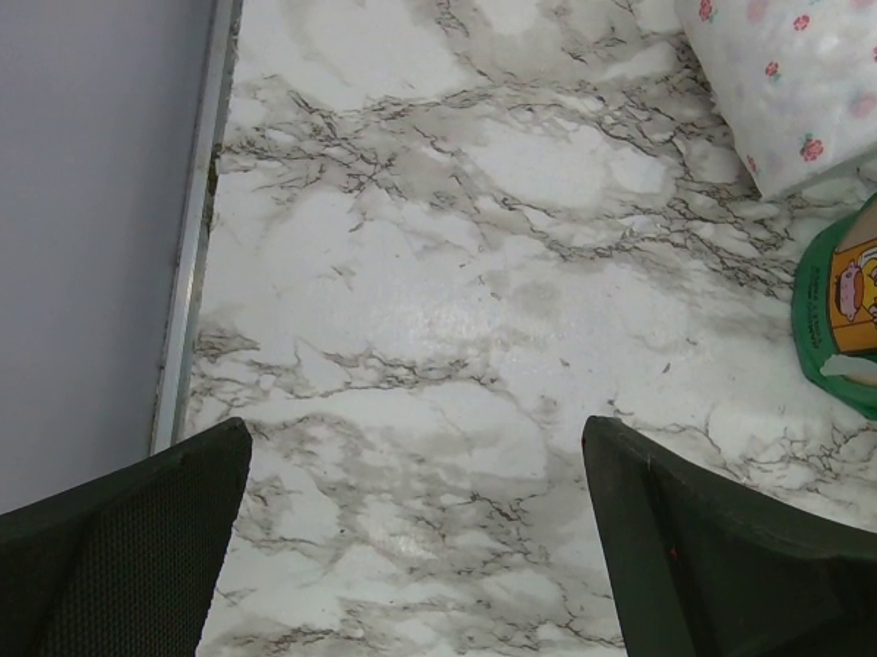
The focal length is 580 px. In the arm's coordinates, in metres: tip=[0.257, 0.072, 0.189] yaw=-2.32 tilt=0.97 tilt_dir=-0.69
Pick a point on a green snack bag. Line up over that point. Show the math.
Green snack bag: pixel (851, 284)
Spot straight below the gripper: (460, 420)
Error right in the picture ≈ 0.178 m
Error up in the picture ≈ 0.059 m
Picture right, in the arm's axes = (cos(yaw), sin(yaw)) = (cos(-2.32), sin(-2.32)) = (-0.681, -0.732)
Picture up, in the arm's axes = (-sin(yaw), cos(yaw)) = (0.732, -0.681)
Move = error right · picture right + error up · picture up = 0.178 · (-0.681, -0.732) + 0.059 · (0.732, -0.681) = (-0.078, -0.170) m
Goal = tip + move = (0.257, 0.072) + (-0.078, -0.170) = (0.179, -0.098) m
Length of the move = √((-0.078)² + (-0.170)²) = 0.187 m
Lined up to begin with (within 0.02 m)? 0.187 ≥ 0.02, so no
